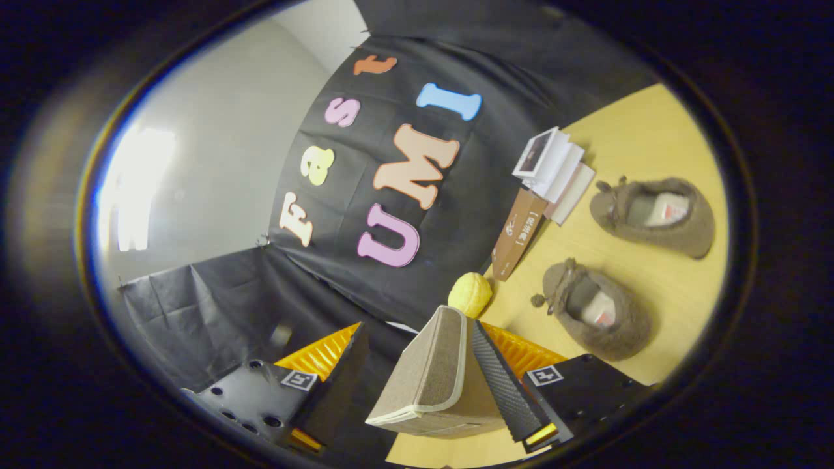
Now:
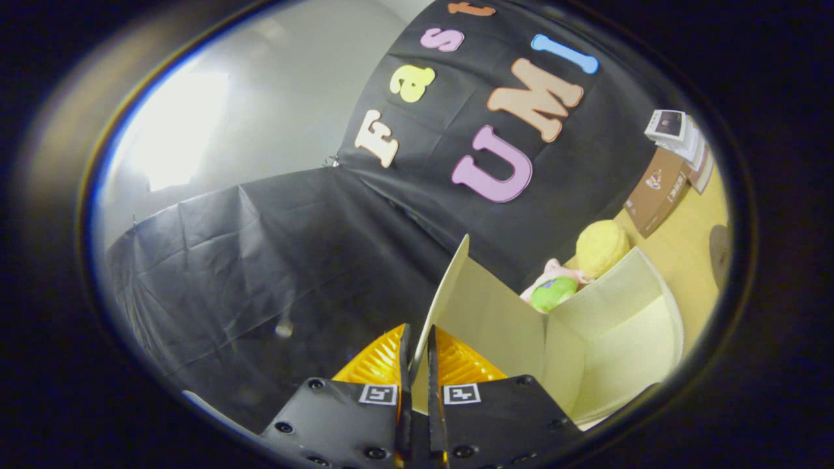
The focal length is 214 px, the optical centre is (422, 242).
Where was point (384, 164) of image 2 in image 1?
[304, 243]
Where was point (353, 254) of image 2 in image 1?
[286, 322]
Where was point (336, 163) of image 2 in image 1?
[267, 241]
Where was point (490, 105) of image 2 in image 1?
[376, 184]
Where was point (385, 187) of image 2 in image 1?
[308, 263]
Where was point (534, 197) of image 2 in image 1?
[427, 258]
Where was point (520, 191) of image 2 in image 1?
[413, 255]
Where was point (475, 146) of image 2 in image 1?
[370, 223]
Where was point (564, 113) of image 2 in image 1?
[439, 176]
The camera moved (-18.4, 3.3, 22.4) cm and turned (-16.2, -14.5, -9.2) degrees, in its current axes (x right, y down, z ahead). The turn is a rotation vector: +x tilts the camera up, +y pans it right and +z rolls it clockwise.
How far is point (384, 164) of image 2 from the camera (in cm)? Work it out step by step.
In image 1: (304, 243)
Lens distortion: too large to triangulate
Estimated depth ≈ 111.8 cm
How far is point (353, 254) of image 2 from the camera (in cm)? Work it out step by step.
In image 1: (286, 322)
Lens distortion: too large to triangulate
Estimated depth ≈ 74.1 cm
